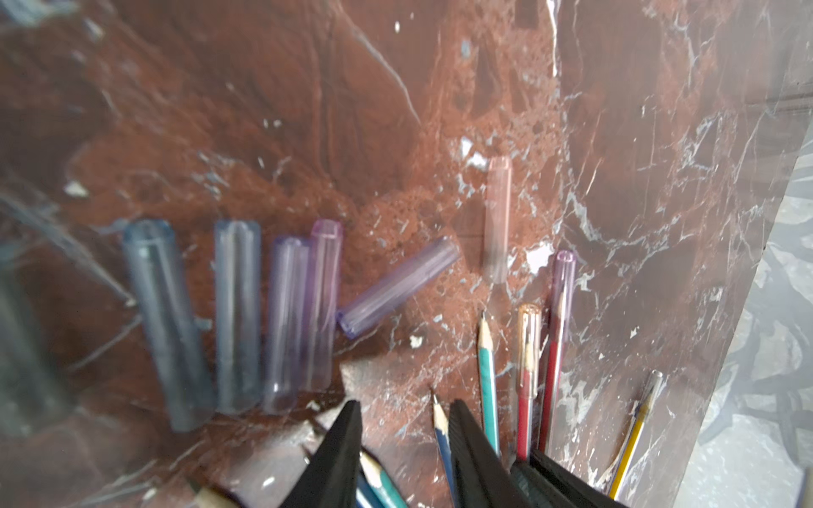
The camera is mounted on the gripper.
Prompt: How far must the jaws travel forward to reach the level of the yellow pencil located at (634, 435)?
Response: Along the tool axis, the yellow pencil located at (634, 435) sits beyond the tool tip by 10.4 cm.

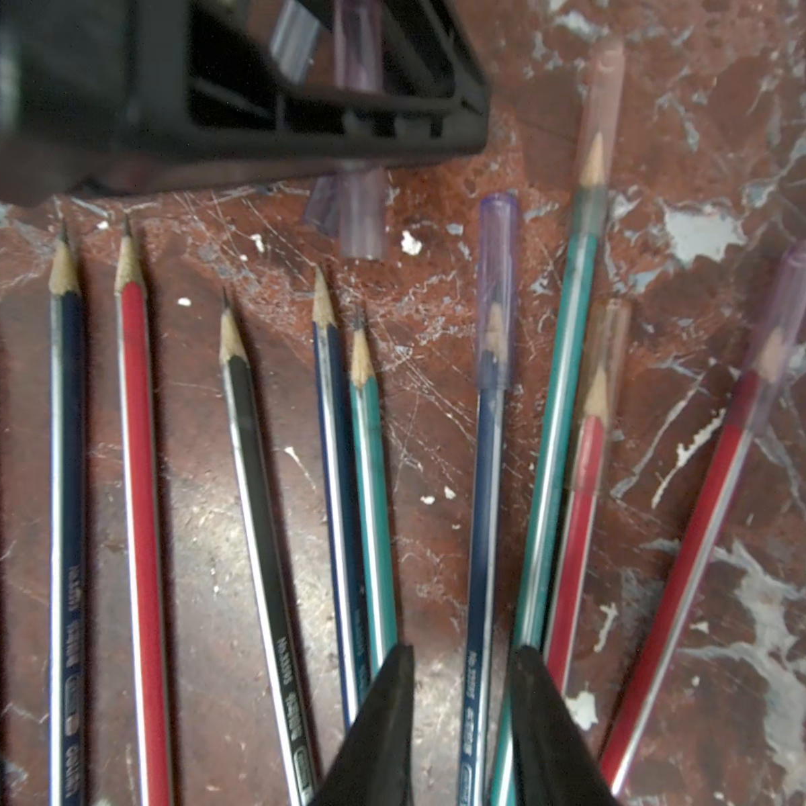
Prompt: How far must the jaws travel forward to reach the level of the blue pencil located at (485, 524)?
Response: Along the tool axis, the blue pencil located at (485, 524) sits beyond the tool tip by 3.3 cm.

